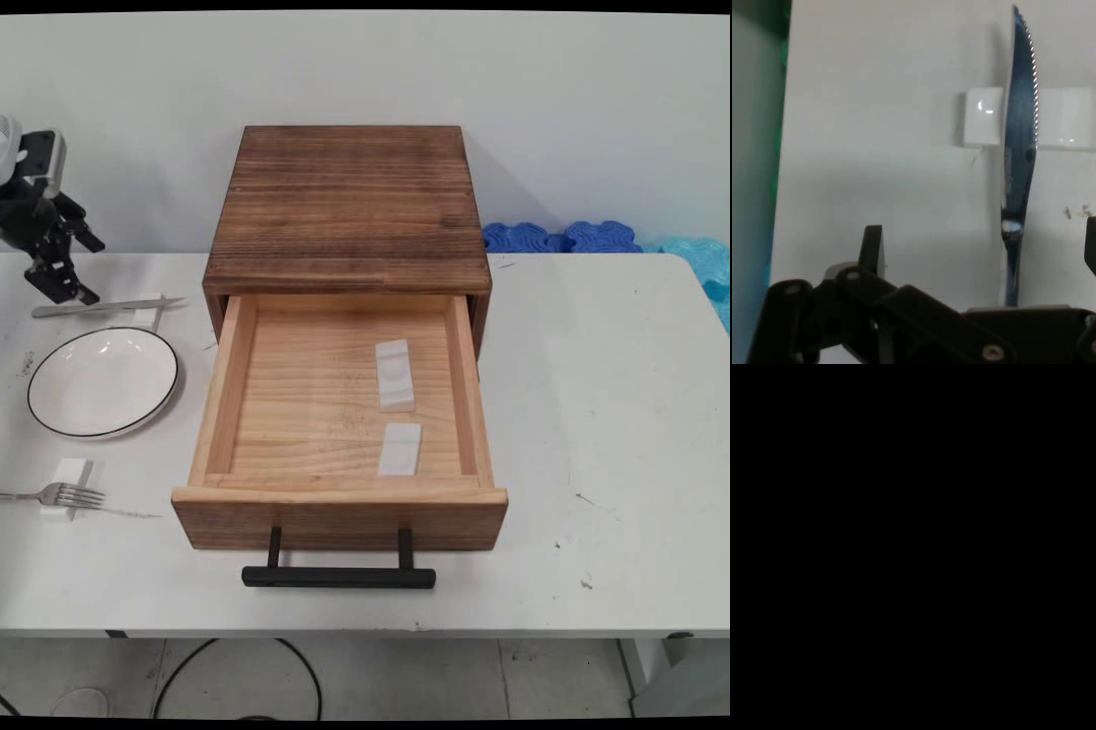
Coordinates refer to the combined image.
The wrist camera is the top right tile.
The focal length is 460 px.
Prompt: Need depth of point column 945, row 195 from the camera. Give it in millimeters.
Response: Around 268 mm.

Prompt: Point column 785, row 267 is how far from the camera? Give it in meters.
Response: Around 0.292 m.

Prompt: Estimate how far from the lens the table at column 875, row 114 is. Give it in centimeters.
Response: Around 28.2 cm.

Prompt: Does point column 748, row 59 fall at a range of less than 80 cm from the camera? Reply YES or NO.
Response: YES.

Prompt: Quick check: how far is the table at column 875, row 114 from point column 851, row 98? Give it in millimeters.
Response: Around 19 mm.

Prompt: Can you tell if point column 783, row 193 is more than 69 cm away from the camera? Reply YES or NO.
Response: NO.

